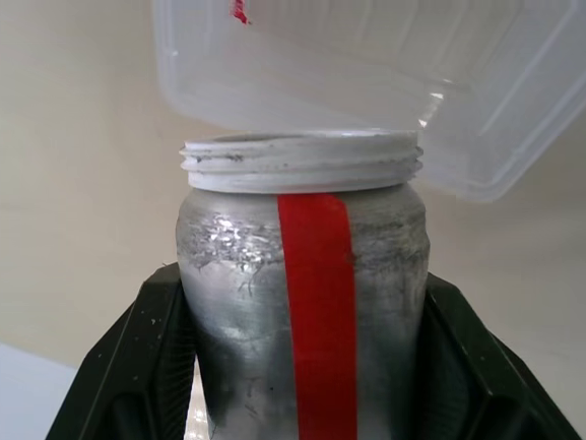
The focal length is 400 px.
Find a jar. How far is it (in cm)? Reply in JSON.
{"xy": [302, 336], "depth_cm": 6.2}
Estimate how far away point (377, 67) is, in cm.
15.3
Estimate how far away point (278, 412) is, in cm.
6.7
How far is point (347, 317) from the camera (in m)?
0.062
